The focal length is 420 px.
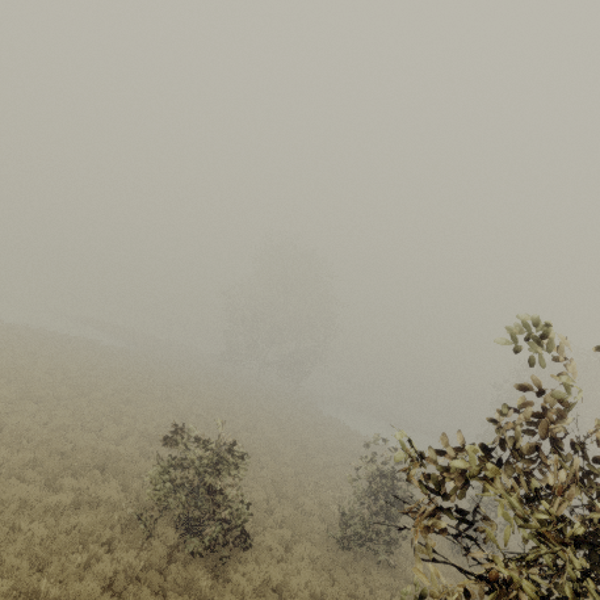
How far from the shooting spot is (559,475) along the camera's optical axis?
7.71 ft

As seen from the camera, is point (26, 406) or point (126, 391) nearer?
point (26, 406)

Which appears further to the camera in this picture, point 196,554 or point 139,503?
point 139,503

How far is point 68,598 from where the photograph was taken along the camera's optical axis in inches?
320

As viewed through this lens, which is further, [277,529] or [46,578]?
[277,529]

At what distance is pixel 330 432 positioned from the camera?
34.6m

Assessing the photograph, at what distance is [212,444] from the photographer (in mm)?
10890

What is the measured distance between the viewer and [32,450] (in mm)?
12751

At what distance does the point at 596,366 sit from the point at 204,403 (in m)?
31.5

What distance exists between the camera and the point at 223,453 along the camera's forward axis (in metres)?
11.5

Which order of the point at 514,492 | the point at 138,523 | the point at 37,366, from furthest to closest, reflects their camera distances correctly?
the point at 37,366, the point at 138,523, the point at 514,492

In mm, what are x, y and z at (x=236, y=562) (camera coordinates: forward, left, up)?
(10824, 1568, -6613)

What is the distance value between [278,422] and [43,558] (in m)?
22.2

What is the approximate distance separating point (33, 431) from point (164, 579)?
7143 millimetres

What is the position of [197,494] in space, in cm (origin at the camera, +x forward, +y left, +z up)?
(1076, 255, -488)

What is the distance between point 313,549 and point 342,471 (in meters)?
10.6

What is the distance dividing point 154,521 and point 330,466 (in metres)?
14.7

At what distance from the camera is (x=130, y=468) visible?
553 inches

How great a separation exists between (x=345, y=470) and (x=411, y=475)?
23.9 m

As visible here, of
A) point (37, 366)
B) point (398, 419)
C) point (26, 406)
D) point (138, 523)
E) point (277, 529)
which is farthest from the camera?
point (398, 419)

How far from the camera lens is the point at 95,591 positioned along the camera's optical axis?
831 cm

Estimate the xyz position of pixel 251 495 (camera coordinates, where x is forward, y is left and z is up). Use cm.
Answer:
(1538, 172, -704)

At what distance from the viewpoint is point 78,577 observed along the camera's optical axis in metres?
8.51
